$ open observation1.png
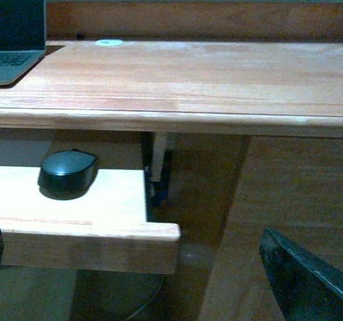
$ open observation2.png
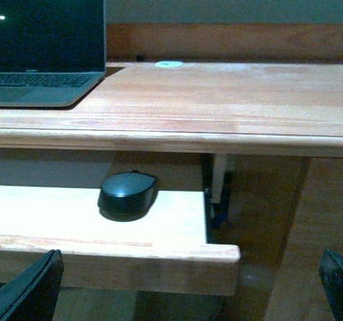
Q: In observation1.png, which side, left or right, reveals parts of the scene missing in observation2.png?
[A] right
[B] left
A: A
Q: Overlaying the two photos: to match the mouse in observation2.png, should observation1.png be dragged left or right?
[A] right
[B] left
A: A
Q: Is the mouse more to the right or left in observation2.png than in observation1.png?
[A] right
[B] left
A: A
